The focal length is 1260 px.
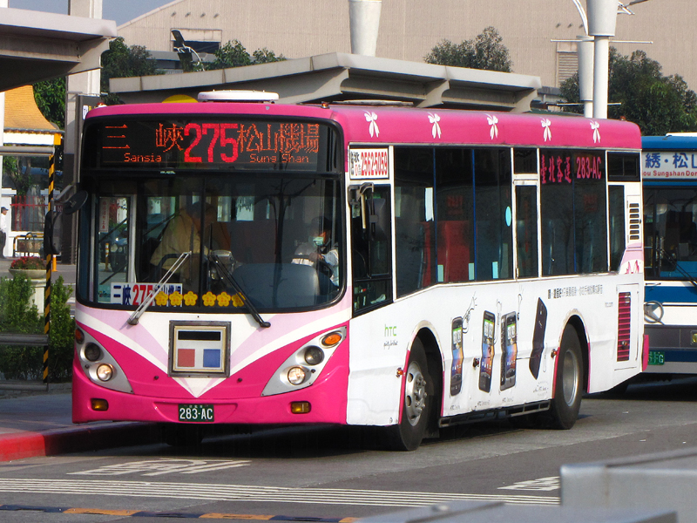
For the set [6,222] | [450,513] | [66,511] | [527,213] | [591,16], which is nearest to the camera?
[450,513]

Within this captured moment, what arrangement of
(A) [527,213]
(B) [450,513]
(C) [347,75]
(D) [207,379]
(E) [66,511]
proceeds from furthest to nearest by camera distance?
(C) [347,75] > (A) [527,213] > (D) [207,379] > (E) [66,511] > (B) [450,513]

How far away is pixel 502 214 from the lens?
36.9ft

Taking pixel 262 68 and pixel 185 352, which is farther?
pixel 262 68

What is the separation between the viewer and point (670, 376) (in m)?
14.8

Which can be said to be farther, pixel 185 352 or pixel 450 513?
pixel 185 352

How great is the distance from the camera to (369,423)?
31.0 feet

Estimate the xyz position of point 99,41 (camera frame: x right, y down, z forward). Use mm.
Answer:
(-2329, -2060, 11812)

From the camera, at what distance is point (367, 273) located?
952 cm

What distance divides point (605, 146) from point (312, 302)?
4.94 metres

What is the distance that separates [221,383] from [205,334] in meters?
0.39

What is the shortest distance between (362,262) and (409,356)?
3.10 ft

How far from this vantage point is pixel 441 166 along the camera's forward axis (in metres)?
10.5

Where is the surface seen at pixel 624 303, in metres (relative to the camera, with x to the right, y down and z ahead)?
(2.87, 0.44, 13.15)

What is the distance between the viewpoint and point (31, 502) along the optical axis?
7.48m

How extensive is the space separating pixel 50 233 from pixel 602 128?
19.5ft

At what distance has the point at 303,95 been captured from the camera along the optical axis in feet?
65.0

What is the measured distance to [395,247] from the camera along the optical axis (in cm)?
988

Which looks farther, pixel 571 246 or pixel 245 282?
pixel 571 246

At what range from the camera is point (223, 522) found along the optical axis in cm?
673

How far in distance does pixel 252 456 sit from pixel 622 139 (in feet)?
18.5

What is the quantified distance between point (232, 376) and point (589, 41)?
65.9ft

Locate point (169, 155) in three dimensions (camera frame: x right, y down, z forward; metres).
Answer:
(-1.36, -0.80, 9.55)
